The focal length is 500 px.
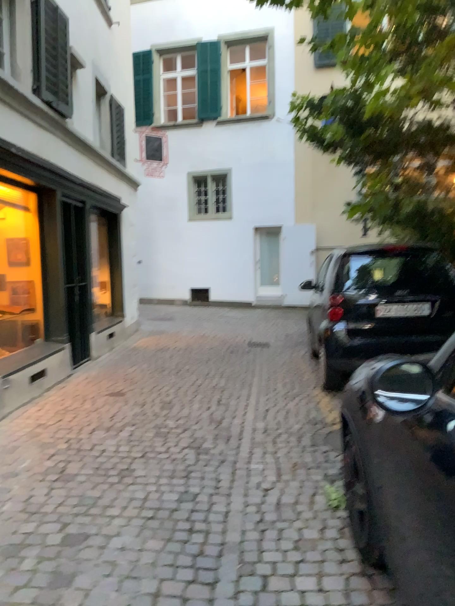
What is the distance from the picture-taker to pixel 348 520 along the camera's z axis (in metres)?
2.53

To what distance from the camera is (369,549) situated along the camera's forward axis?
2293 mm

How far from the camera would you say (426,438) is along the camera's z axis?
54.5 inches

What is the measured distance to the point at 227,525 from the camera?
2568 millimetres

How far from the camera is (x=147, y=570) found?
2211 mm

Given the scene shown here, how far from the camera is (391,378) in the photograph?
1.43 m

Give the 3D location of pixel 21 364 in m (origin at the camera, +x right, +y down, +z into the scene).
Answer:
(-1.92, 0.64, 4.71)

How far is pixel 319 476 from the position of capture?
310cm

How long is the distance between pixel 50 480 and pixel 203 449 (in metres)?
1.04

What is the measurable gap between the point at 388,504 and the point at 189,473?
159cm

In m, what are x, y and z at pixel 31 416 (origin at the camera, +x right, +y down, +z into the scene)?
(-1.64, 1.01, 4.22)

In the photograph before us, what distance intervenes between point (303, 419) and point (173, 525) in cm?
188

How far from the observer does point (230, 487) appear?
298cm

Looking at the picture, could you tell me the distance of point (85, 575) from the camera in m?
2.17

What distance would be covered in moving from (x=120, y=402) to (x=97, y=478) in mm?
1621

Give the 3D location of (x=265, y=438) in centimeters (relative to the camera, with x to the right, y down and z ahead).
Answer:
(29, 107, 380)
